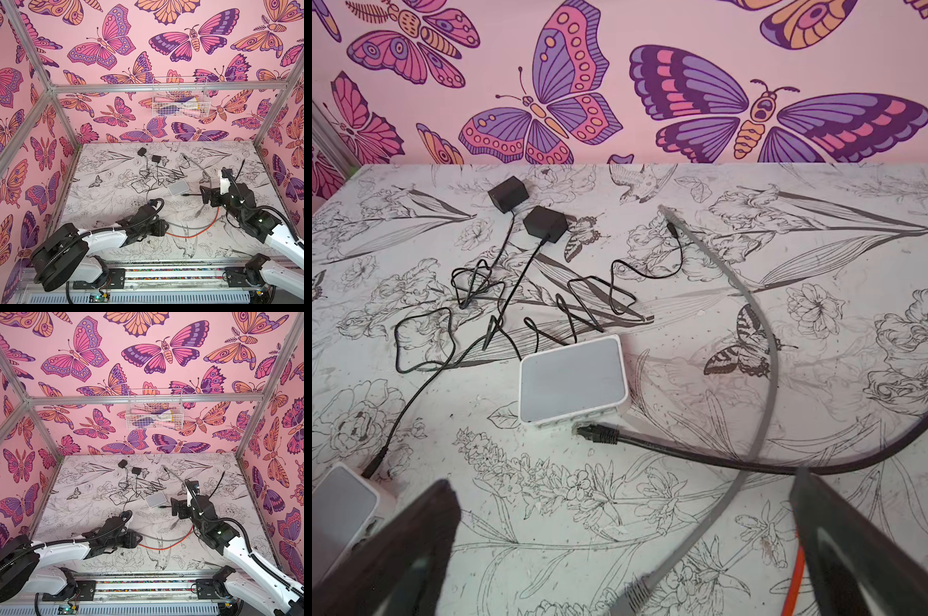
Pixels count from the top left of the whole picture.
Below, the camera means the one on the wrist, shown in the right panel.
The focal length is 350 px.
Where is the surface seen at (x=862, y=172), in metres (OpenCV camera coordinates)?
(0.325, -0.170, 0.457)

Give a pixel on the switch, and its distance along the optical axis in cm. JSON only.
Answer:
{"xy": [569, 381], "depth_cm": 33.1}

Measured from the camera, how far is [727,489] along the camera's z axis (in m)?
0.28

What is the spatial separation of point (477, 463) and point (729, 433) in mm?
231

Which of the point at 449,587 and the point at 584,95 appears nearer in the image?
the point at 449,587

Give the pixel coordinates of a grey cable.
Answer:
(773,373)

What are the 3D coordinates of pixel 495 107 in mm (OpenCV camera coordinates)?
(-202, -306, 562)

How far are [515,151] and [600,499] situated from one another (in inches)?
21.61

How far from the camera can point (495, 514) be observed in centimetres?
29.8

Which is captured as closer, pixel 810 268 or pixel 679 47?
pixel 810 268

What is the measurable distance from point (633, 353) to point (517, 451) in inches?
5.51

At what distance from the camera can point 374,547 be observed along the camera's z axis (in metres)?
0.07

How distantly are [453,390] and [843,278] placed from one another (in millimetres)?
432

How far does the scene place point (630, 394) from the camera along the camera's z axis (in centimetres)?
33.8

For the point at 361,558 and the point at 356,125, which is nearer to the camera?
the point at 361,558

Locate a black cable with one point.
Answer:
[674, 449]

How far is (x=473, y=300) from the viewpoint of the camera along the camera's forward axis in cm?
44.3

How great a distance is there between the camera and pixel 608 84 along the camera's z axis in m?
0.49

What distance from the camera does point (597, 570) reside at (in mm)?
264

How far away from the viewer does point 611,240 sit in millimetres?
463
